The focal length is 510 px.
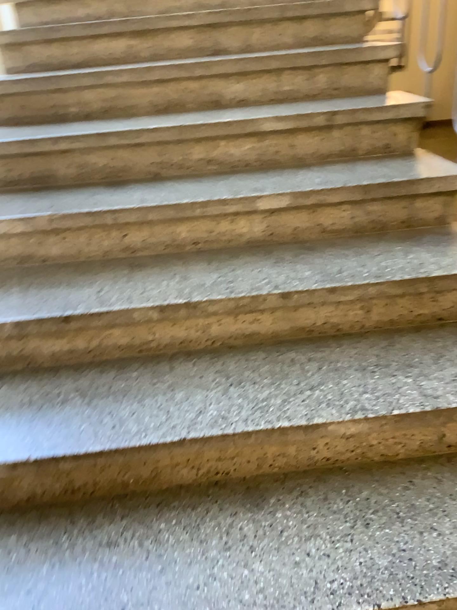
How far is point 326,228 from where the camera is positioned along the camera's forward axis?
156 cm

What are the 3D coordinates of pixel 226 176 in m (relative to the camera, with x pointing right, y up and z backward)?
(0.00, 0.41, -1.70)

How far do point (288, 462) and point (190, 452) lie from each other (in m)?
0.23

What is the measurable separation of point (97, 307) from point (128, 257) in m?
0.32

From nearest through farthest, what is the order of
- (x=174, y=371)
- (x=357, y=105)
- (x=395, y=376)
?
1. (x=395, y=376)
2. (x=174, y=371)
3. (x=357, y=105)

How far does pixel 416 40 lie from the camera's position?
5.48 feet

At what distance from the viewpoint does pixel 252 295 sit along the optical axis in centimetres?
128

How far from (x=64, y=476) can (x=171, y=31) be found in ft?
5.99

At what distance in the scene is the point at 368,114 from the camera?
168cm

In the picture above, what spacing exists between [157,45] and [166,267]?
3.85 feet

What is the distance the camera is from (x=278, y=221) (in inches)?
60.7

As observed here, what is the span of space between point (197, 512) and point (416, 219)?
3.55 ft

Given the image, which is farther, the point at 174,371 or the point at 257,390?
the point at 174,371

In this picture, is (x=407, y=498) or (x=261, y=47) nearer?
(x=407, y=498)

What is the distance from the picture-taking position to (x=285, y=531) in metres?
1.03

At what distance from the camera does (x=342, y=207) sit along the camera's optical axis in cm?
153

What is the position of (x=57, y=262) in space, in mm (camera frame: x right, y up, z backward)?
(-520, 111, -1547)

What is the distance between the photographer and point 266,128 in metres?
1.70

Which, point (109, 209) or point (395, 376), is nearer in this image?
point (395, 376)

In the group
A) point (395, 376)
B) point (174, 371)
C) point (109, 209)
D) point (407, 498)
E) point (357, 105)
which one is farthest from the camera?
point (357, 105)

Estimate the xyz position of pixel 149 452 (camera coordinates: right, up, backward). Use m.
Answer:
(-0.17, -0.34, -1.12)

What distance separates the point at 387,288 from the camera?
1.32 metres

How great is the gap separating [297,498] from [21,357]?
79 cm
